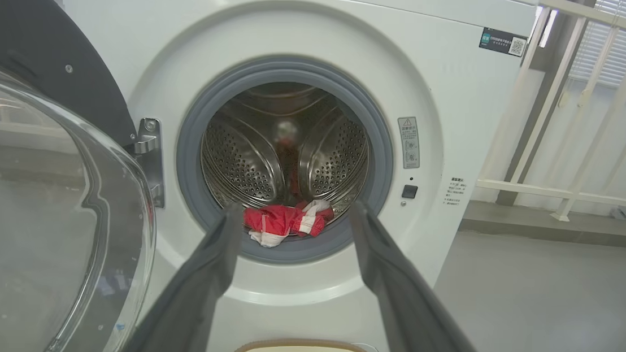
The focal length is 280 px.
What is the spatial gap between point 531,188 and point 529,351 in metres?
0.944

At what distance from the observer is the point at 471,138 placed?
1.345 ft

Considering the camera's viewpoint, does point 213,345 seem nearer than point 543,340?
Yes

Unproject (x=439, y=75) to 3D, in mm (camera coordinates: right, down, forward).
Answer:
(171, -136, 371)

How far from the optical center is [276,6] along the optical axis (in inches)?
12.83

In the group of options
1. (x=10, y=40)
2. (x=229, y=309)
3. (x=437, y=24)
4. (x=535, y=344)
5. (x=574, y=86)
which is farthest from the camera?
(x=574, y=86)

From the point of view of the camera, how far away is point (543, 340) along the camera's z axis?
0.796 m

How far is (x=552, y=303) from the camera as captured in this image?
0.949m

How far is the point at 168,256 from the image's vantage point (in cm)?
44.5

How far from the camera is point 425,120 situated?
16.04 inches

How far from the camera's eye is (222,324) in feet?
1.662

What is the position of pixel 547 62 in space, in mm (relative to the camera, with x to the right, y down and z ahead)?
(1087, -526, 1257)

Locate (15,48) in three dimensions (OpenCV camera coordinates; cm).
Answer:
(-22.2, -9.5, 17.4)

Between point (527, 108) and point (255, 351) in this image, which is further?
point (527, 108)

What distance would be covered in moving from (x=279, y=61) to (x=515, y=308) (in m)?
1.062

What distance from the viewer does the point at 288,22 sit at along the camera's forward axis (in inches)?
13.32

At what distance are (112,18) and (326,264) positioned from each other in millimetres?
489

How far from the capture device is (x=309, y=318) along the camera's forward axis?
51.8 centimetres

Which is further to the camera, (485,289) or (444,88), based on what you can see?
(485,289)

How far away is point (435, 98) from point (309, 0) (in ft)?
0.697

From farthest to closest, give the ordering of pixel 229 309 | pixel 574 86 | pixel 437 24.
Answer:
1. pixel 574 86
2. pixel 229 309
3. pixel 437 24

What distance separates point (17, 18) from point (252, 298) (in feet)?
1.585

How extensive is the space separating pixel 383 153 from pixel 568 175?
1.555m
